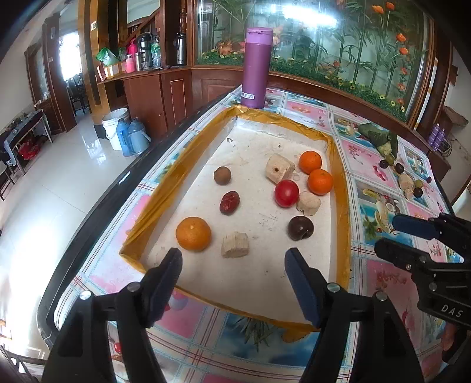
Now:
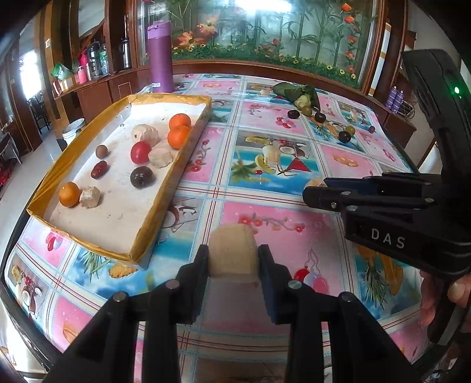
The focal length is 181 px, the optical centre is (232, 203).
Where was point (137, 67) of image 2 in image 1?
[192, 66]
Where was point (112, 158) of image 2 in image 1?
[238, 187]
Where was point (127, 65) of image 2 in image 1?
[180, 62]
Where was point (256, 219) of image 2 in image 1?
[385, 275]
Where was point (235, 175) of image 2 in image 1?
[367, 232]
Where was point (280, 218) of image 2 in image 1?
[395, 273]
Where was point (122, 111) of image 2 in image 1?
[228, 123]
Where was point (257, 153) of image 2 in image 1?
[374, 208]
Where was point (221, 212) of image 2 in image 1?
[366, 270]
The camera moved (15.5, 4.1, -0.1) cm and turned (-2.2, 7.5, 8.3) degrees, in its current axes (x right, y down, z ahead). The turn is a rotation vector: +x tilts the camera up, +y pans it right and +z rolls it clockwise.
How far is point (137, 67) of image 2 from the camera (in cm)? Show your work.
Match in image 1: (192, 66)
Lens distortion: too large to triangulate
Depth ≈ 96.0 cm
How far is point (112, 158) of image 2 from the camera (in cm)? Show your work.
Match in image 1: (238, 187)
Lens distortion: too large to triangulate
Depth ≈ 22.3 cm
